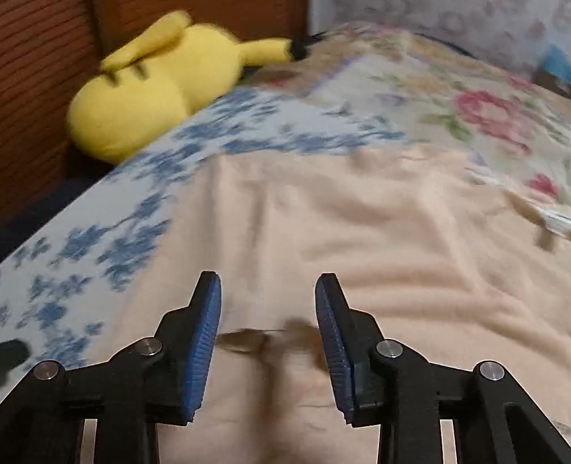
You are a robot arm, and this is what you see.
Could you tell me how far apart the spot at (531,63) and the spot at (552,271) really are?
~1828 millimeters
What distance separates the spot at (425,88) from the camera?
Maybe 884 millimeters.
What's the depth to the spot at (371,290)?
186 millimeters or so.
